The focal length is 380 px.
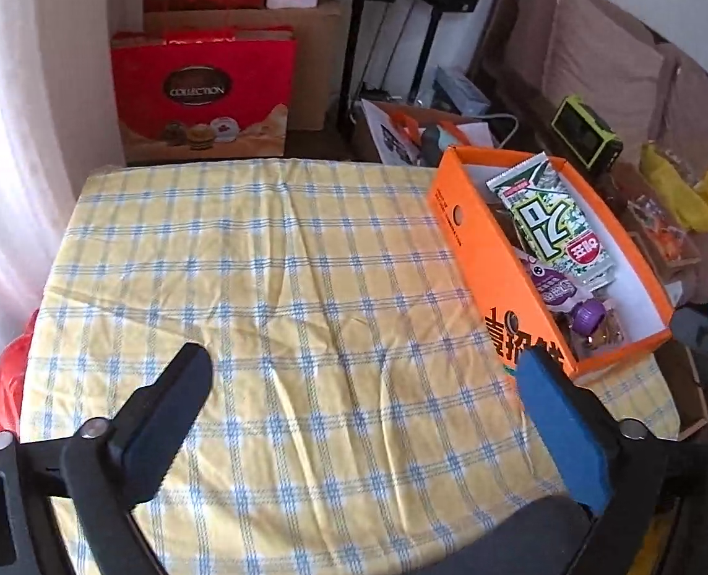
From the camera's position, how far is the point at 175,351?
0.839ft

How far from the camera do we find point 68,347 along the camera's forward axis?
0.23 metres

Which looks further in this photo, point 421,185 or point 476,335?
point 421,185

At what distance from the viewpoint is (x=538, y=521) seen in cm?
19.7

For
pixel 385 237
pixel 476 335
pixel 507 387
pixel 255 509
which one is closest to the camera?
pixel 255 509

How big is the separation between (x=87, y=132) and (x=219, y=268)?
0.28 m

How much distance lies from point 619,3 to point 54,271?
1633 millimetres

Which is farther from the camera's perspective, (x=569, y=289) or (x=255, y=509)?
(x=569, y=289)

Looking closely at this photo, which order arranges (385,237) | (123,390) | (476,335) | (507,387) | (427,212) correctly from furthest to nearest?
(427,212)
(385,237)
(476,335)
(507,387)
(123,390)

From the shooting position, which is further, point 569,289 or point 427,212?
point 427,212

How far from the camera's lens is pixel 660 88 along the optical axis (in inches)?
34.89

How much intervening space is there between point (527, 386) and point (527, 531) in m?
0.17

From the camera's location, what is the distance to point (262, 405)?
0.808 feet

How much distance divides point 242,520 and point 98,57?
1.643ft

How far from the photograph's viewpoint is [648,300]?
304mm

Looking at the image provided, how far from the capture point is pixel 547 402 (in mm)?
89

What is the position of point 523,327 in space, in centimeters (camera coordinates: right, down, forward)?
(12.6, 3.3, 26.6)

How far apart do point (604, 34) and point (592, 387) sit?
99.8cm

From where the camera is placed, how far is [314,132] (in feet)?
2.48

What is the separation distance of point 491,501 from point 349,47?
3.013 feet

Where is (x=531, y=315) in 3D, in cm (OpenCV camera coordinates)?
(12.7, 2.3, 25.4)

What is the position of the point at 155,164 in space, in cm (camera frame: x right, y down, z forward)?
(-37.1, -21.6, 61.3)

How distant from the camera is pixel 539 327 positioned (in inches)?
9.70
